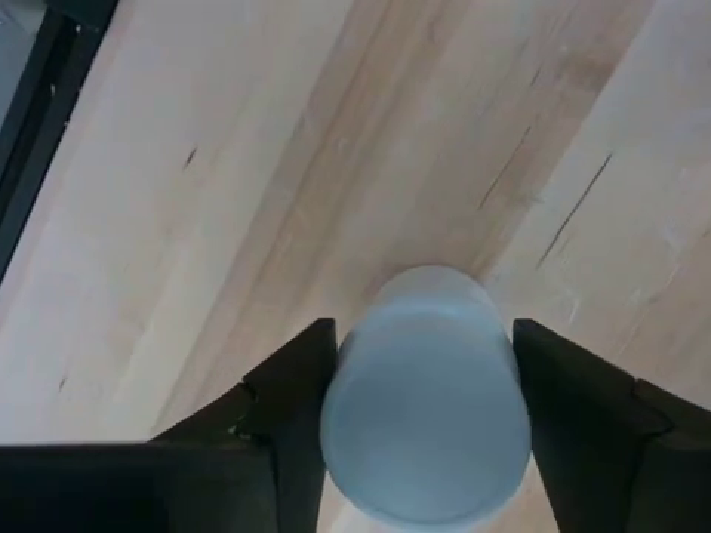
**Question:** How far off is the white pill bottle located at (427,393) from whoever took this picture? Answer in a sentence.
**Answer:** The range from the camera to the white pill bottle located at (427,393) is 7.9 cm.

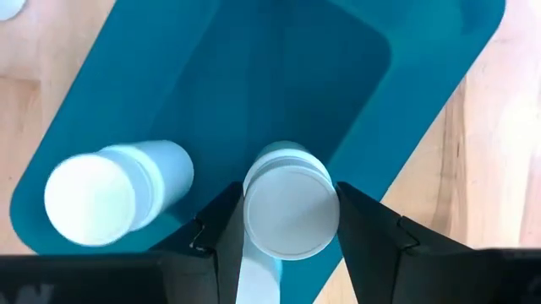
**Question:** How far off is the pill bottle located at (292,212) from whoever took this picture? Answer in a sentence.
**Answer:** The range from the camera to the pill bottle located at (292,212) is 9.2 cm.

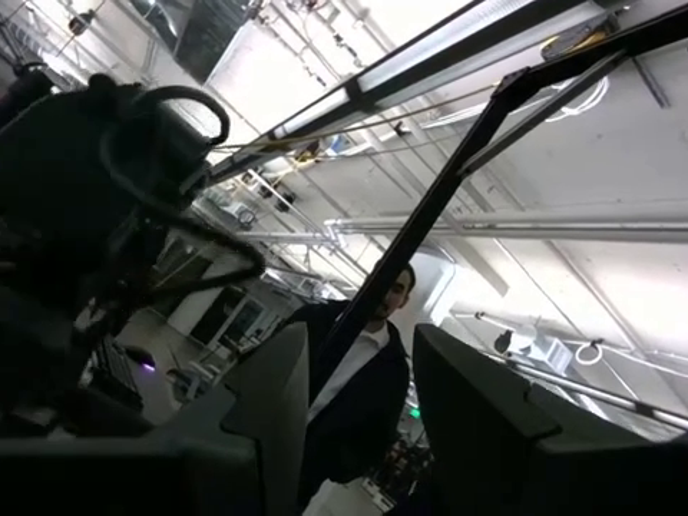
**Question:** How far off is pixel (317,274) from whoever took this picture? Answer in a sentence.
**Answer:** The range from the camera to pixel (317,274) is 592.2 cm.

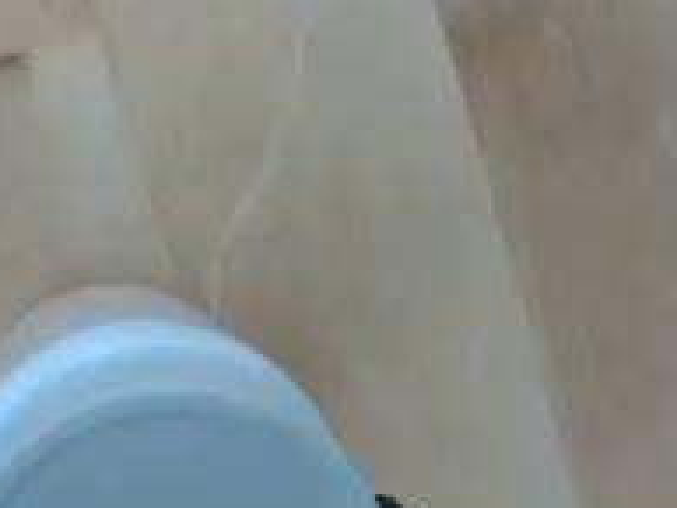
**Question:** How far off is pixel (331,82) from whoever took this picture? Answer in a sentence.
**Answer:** The range from the camera to pixel (331,82) is 17.6 cm.

